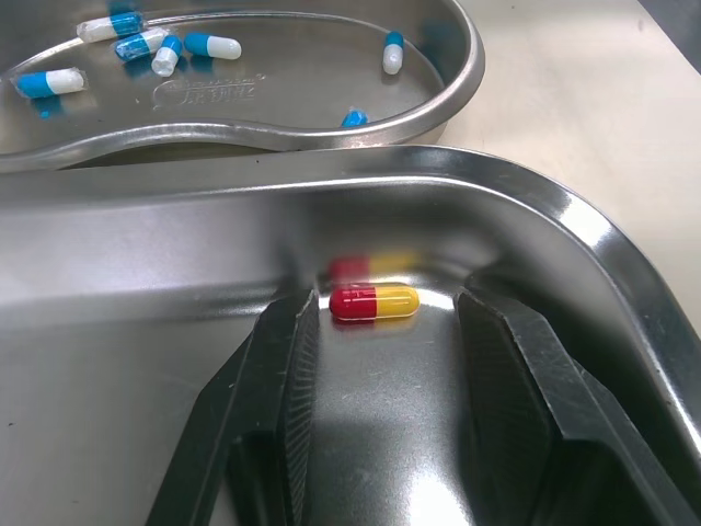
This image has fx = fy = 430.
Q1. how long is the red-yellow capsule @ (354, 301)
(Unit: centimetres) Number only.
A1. 2.1

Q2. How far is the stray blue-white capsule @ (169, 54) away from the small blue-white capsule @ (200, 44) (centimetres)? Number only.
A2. 1.2

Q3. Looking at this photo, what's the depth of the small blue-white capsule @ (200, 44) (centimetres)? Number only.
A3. 16.1

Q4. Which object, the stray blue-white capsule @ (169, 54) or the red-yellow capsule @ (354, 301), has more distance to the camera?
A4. stray blue-white capsule

